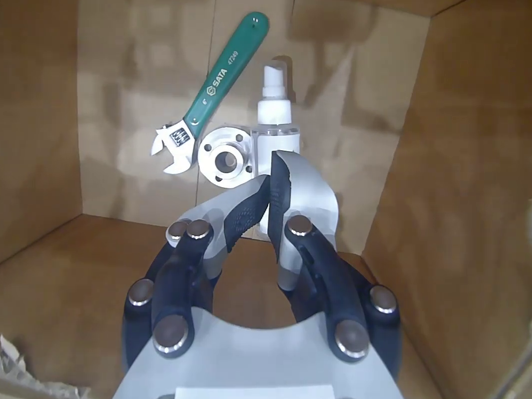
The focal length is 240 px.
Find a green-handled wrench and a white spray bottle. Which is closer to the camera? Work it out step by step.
Green-handled wrench: at (215, 81), depth: about 20.0 cm
White spray bottle: at (277, 115), depth: about 17.9 cm
Comparison: 17.9 < 20.0
Answer: white spray bottle
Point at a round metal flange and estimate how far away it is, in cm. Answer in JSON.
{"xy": [226, 160], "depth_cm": 22.1}
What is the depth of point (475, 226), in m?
0.13
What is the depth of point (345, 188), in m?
0.23
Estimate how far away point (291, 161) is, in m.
0.11
